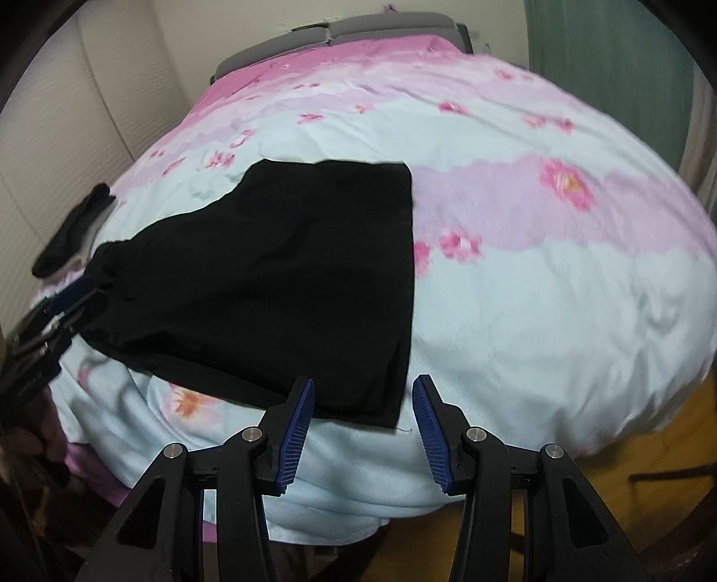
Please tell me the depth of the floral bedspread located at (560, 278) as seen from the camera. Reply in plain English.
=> Somewhere near 18.9 cm.
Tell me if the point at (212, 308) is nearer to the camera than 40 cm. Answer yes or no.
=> yes
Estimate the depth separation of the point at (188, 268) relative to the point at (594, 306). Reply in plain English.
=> Roughly 9.1 cm farther from the camera.
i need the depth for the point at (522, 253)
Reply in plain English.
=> The depth is 20.8 cm.
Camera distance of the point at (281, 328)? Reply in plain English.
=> It's about 20.0 cm away.
